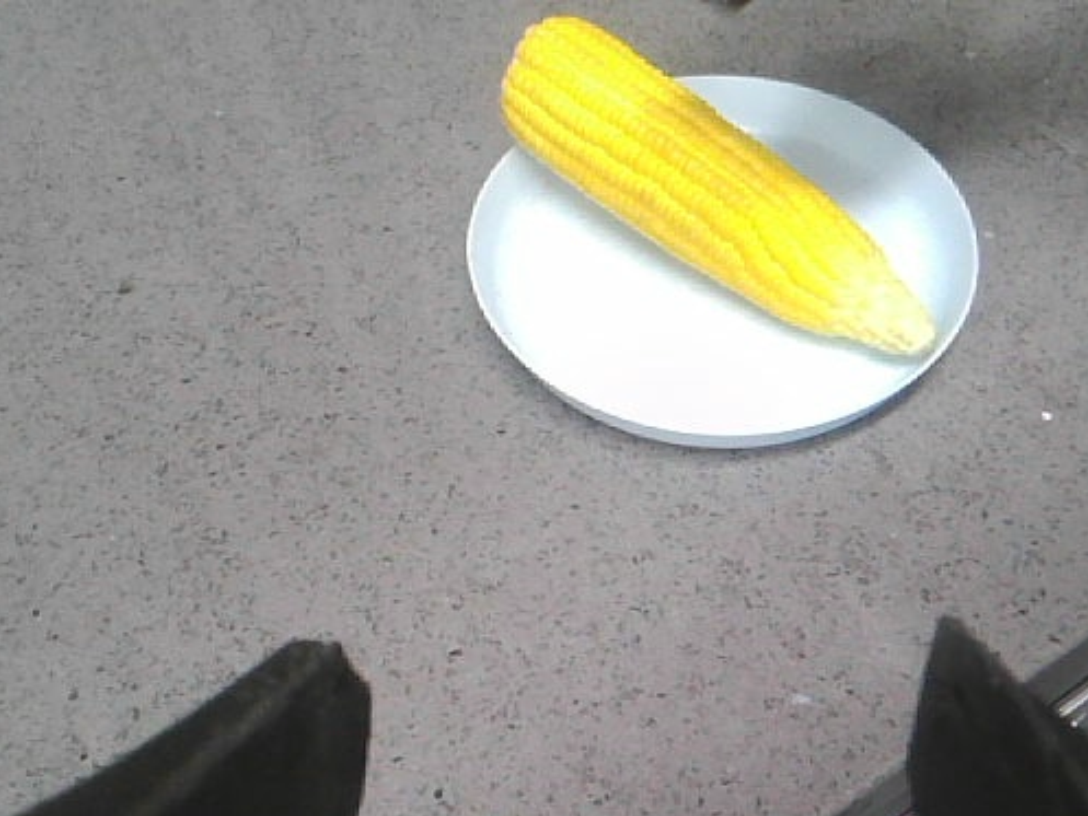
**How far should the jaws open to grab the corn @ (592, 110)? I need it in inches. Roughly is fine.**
2 inches

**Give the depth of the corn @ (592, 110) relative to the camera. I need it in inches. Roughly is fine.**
15 inches

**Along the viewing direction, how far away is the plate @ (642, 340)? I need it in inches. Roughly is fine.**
15 inches

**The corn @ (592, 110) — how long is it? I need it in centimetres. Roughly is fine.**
18 centimetres

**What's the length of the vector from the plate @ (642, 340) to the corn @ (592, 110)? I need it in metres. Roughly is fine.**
0.08 metres

